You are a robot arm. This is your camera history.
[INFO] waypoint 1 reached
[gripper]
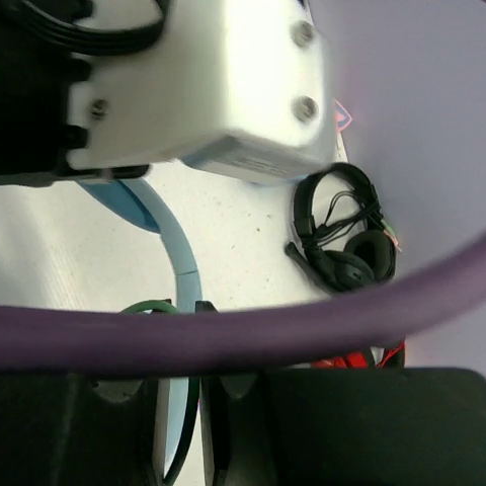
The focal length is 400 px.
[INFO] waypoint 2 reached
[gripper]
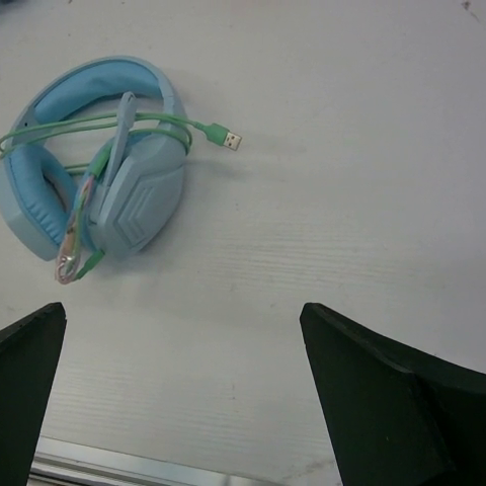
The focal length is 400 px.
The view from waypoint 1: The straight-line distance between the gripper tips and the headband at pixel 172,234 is 4.5 centimeters.
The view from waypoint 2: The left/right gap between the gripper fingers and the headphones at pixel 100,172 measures 6.2 centimeters left.
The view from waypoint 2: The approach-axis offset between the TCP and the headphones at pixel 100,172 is 16.4 centimeters.
